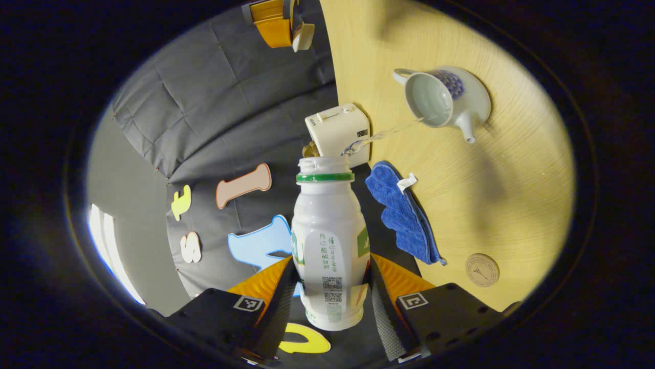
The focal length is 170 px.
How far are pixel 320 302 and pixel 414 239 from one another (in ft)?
1.12

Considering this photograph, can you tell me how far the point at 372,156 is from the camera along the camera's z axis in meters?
0.49

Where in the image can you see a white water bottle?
(327,240)

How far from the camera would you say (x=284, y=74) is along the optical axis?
0.49 meters

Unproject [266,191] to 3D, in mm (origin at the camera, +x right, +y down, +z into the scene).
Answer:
(-234, 18, 591)

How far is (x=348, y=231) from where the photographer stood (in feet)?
0.30

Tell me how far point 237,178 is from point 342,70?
0.61 meters

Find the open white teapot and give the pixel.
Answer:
[448, 100]

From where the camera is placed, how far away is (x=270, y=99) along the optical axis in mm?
582

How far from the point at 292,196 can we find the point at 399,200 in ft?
1.20

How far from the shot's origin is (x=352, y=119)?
0.36 metres

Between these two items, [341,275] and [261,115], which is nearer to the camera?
[341,275]

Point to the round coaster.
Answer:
(482, 269)

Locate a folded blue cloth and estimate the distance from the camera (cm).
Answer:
[404,215], 33.6 cm

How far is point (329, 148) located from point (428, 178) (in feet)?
0.82

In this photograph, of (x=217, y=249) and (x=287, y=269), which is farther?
(x=217, y=249)

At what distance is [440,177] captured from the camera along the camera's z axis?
224 millimetres

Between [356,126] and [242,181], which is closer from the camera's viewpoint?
[356,126]

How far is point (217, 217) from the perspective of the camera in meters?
0.59

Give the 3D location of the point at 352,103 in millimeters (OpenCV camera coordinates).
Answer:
(64, -253, 383)

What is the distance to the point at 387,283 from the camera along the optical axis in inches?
3.32
